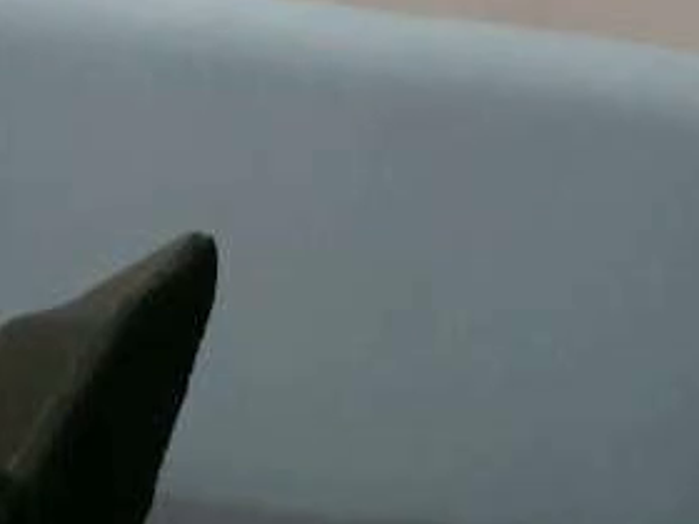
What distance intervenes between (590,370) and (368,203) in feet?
0.823

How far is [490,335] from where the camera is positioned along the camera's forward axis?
787mm

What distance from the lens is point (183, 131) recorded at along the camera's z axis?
80.9 cm

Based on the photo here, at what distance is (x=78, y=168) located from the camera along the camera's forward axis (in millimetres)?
830

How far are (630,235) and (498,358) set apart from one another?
157 mm

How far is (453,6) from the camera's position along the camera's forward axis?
2.549 ft

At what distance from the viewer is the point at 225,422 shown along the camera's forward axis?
0.851 m

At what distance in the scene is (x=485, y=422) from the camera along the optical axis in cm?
80.1

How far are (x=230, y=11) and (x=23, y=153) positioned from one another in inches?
9.05

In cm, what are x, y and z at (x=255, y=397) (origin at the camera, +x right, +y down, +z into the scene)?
(-9.1, 10.4, 84.0)

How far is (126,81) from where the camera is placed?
0.810 meters

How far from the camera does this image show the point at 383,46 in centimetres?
77.2

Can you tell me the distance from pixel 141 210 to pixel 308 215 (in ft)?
0.540

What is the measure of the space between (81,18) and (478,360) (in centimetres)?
44.9

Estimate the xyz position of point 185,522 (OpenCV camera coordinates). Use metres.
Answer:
(-0.152, 0.187, 0.799)

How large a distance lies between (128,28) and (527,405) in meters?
0.470

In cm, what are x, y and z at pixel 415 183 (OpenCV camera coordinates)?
(6.6, -5.7, 78.2)

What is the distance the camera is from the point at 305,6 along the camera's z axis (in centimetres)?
79.0
